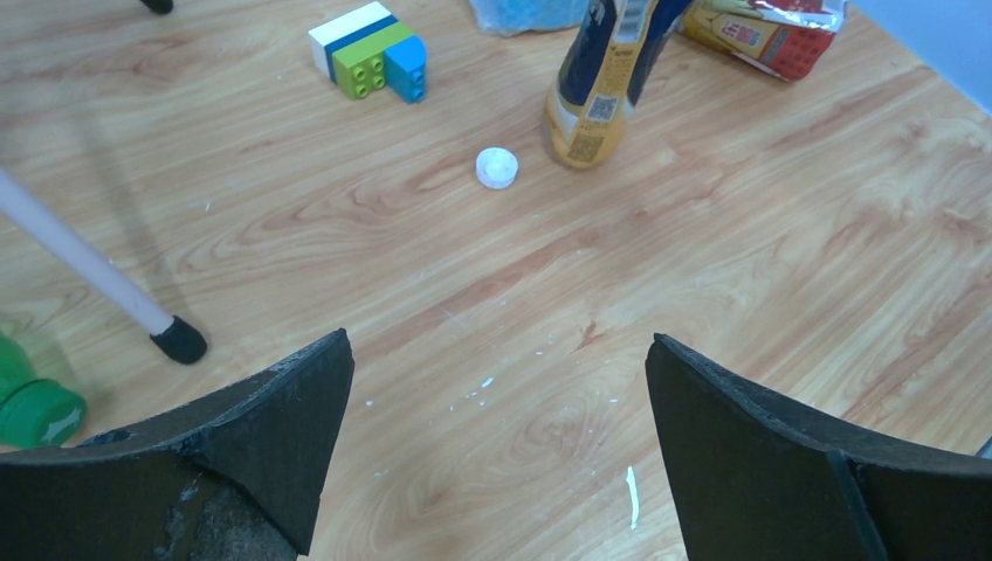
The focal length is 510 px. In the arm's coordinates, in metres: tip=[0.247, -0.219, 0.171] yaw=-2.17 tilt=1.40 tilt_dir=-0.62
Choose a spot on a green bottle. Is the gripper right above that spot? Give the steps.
Green bottle: at (42, 411)
Where the gripper would land: (466, 450)
Offset right in the picture ≈ -0.198 m
Offset up in the picture ≈ 0.002 m
Picture right, in the arm's axes = (cos(yaw), sin(yaw)) = (cos(-2.17), sin(-2.17)) = (-0.564, -0.826)
Picture up, in the arm's axes = (-sin(yaw), cos(yaw)) = (0.826, -0.564)
Move = offset right × picture right + offset up × picture up = -0.198 × (-0.564, -0.826) + 0.002 × (0.826, -0.564) = (0.113, 0.162) m
Target = tip + move = (0.247, -0.219) + (0.113, 0.162) = (0.360, -0.057) m
Length of the move = √(0.113² + 0.162²) = 0.198 m
Lined up (within 0.02 m)? 0.198 ≥ 0.02, so no
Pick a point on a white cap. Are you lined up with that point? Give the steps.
White cap: at (497, 166)
Where the gripper would land: (466, 450)
Offset right in the picture ≈ 0.014 m
Offset up in the picture ≈ 0.196 m
Picture right, in the arm's axes = (cos(yaw), sin(yaw)) = (cos(-2.17), sin(-2.17)) = (-0.564, -0.826)
Picture up, in the arm's axes = (-sin(yaw), cos(yaw)) = (0.826, -0.564)
Move = offset right × picture right + offset up × picture up = 0.014 × (-0.564, -0.826) + 0.196 × (0.826, -0.564) = (0.154, -0.122) m
Target = tip + move = (0.247, -0.219) + (0.154, -0.122) = (0.401, -0.341) m
Length of the move = √(0.154² + (-0.122)²) = 0.196 m
Lined up (within 0.02 m)? 0.196 ≥ 0.02, so no
